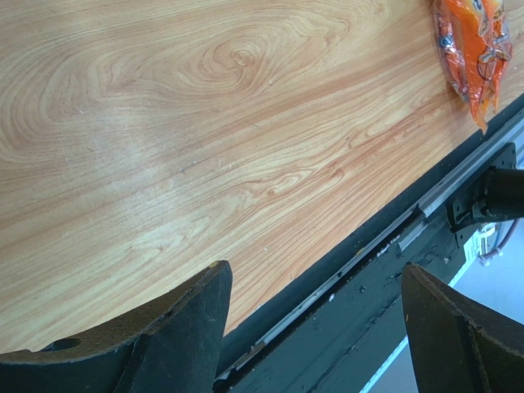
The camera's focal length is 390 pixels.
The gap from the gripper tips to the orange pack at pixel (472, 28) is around 34.3 cm.
